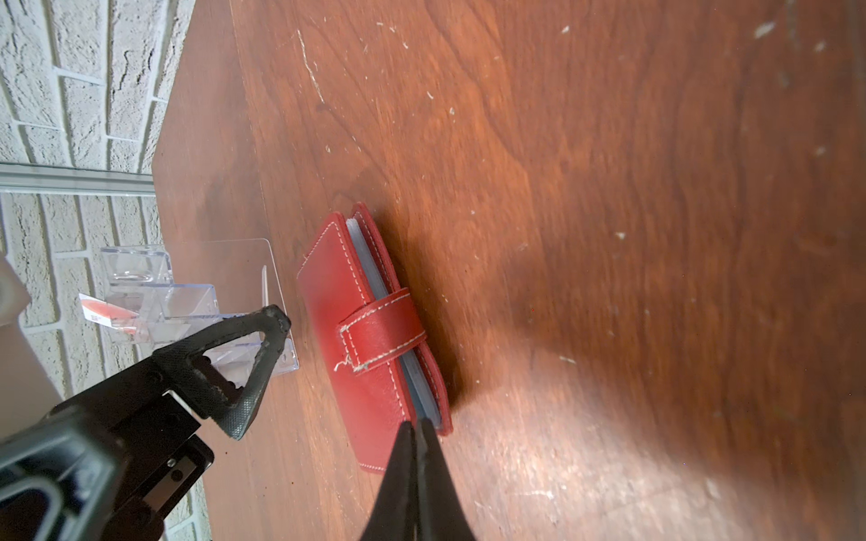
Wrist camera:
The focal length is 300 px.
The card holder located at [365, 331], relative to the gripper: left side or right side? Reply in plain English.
Left for the card holder.

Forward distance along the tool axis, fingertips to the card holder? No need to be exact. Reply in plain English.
Approximately 4 centimetres.

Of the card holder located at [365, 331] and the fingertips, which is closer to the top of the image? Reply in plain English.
The card holder located at [365, 331] is closer to the top edge than the fingertips.

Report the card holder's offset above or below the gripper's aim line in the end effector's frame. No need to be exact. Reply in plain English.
Approximately 1 centimetre up.

